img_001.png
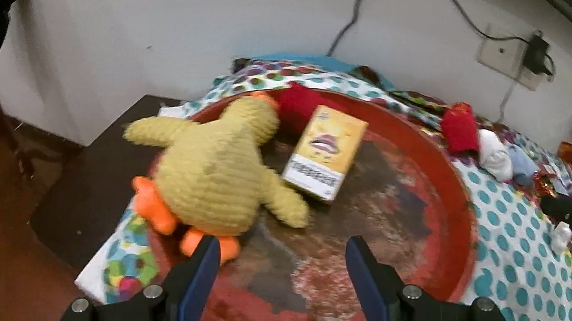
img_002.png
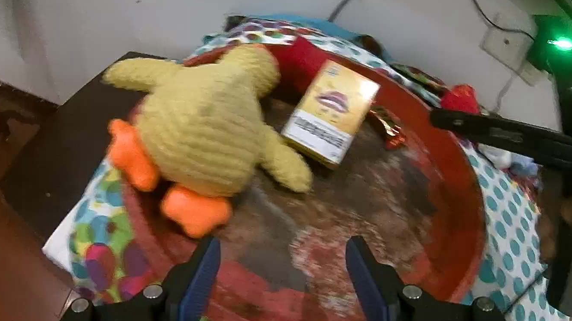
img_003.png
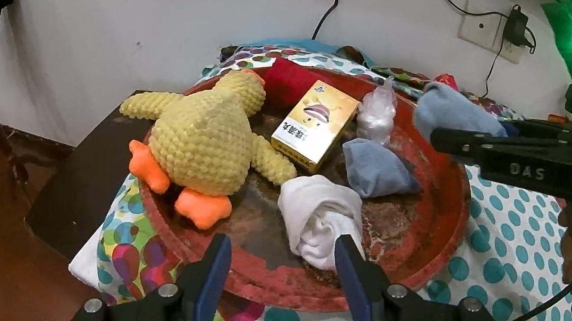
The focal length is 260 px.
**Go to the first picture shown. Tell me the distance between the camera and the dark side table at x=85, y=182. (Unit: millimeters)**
About 425 millimetres

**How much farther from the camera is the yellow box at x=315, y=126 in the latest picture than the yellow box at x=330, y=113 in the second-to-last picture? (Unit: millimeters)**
33 millimetres

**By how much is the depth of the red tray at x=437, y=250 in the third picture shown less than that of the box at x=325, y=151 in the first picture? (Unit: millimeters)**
71 millimetres

